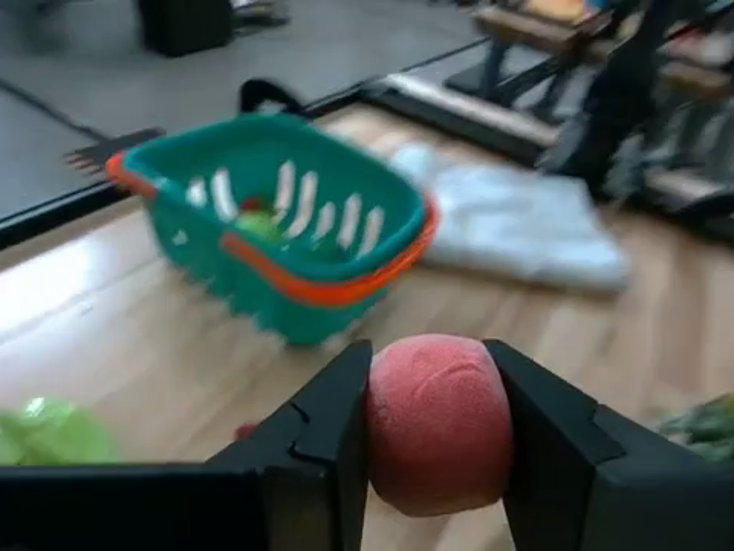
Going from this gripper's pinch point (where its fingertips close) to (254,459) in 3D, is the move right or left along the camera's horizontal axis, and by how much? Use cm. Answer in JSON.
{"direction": "left", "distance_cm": 2.9}

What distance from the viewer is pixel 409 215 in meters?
0.39

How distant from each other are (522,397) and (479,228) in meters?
0.43

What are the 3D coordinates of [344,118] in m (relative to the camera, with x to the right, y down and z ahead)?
(-0.032, -0.228, 0.724)

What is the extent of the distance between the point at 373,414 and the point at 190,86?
3209 mm

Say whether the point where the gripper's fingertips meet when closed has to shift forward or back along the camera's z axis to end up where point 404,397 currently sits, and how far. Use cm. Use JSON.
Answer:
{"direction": "back", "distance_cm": 2.7}

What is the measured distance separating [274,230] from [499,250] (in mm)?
214

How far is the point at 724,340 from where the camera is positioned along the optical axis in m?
0.44

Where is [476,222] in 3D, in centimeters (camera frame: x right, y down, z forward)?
(11.3, -5.4, 50.5)

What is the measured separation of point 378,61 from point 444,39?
44.94 inches

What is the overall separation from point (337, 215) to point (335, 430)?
1.310 feet

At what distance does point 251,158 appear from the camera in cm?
47.3

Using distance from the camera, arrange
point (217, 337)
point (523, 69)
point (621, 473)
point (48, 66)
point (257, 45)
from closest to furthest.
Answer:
point (621, 473), point (217, 337), point (523, 69), point (48, 66), point (257, 45)

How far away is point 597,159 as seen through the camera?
0.63 meters

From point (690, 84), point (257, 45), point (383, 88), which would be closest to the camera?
point (690, 84)

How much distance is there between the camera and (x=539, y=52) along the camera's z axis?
1.49m

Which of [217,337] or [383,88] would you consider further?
[383,88]

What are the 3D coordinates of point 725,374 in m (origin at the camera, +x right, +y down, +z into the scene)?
(0.310, 0.085, 0.409)

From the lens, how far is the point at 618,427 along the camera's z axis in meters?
0.07

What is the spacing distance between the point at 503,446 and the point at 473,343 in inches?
0.80

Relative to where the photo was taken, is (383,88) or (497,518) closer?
(497,518)

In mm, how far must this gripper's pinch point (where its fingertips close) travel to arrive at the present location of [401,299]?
326

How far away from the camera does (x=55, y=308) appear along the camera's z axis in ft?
1.24

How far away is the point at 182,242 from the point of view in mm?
376

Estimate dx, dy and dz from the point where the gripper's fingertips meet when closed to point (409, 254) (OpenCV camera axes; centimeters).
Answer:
(1.4, -3.5, 24.0)

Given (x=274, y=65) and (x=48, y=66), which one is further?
(x=274, y=65)

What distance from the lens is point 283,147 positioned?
1.519ft
